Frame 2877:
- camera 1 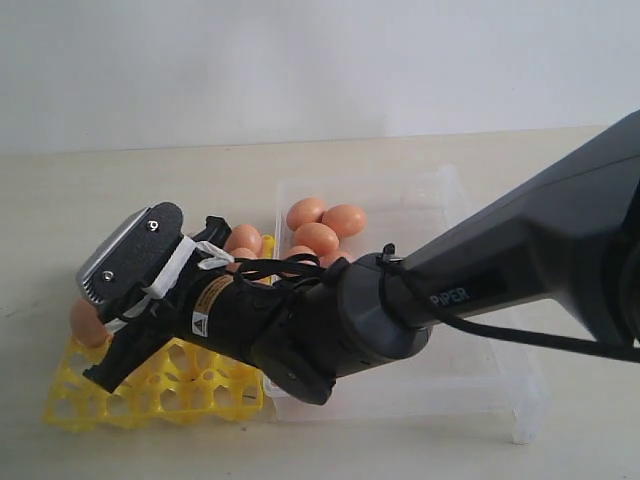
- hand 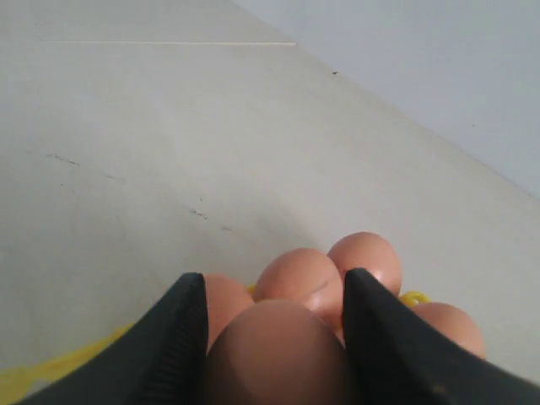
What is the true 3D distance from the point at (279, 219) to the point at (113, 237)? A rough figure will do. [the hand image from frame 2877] 12 centimetres
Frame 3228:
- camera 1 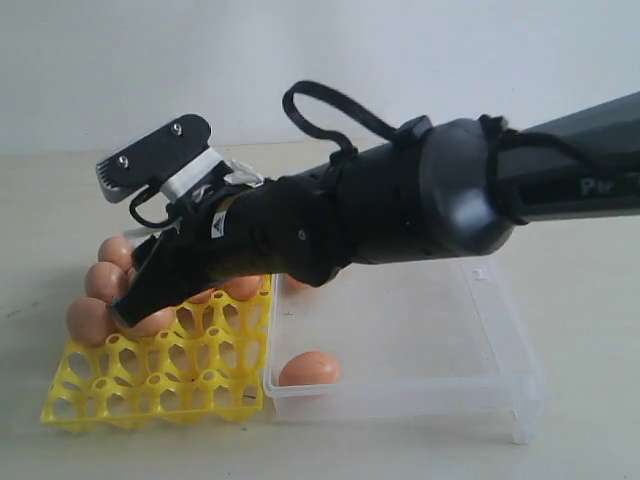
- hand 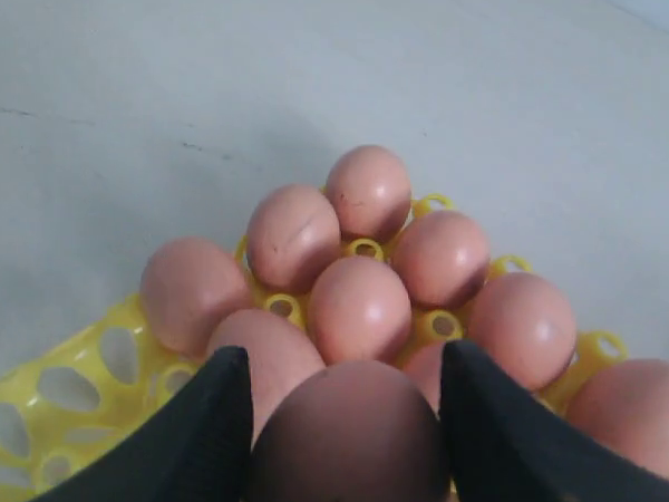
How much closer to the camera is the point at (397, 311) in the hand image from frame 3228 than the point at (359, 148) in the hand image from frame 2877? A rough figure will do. 25 centimetres
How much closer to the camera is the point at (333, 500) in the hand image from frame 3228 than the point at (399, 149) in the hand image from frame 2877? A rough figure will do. 39 centimetres
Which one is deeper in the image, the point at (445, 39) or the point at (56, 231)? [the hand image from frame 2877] the point at (445, 39)
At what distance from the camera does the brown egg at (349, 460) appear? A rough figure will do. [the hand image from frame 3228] 9 centimetres
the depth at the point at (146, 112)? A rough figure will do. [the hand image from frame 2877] 43 centimetres
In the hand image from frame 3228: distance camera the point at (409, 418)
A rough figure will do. 10 centimetres
